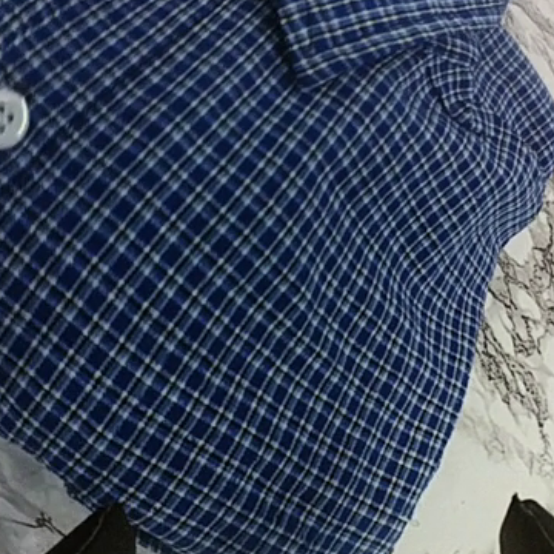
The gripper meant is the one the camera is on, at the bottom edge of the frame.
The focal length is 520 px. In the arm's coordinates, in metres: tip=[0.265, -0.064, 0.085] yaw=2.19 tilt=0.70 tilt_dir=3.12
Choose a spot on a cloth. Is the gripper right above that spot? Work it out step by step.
Cloth: at (205, 294)
Spot straight below the gripper: (264, 495)
Offset right in the picture ≈ -0.014 m
Offset up in the picture ≈ 0.049 m
Picture right, in the arm's axes = (cos(yaw), sin(yaw)) = (cos(2.19), sin(2.19)) = (-0.580, 0.814)
Picture up, in the arm's axes = (-sin(yaw), cos(yaw)) = (-0.814, -0.580)
Move = offset right × picture right + offset up × picture up = -0.014 × (-0.580, 0.814) + 0.049 × (-0.814, -0.580) = (-0.032, -0.040) m
Goal = tip + move = (0.265, -0.064) + (-0.032, -0.040) = (0.233, -0.104) m
Distance to move = √((-0.032)² + (-0.040)²) = 0.051 m
Lined up (within 0.02 m)? 0.051 ≥ 0.02, so no
